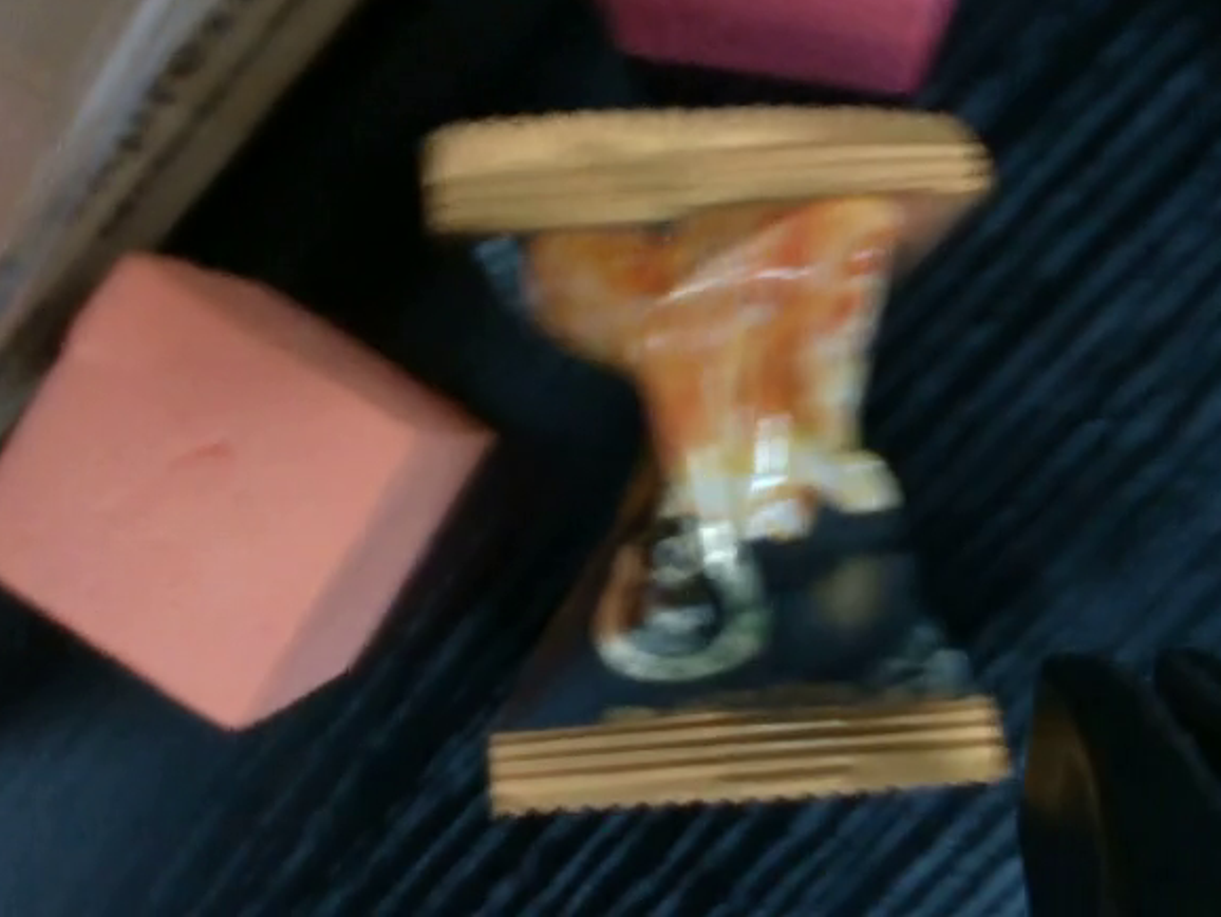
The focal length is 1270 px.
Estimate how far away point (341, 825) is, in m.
0.170
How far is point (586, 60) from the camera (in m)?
0.165
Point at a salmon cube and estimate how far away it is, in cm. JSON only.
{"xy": [216, 484], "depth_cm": 12.6}
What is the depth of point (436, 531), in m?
0.162
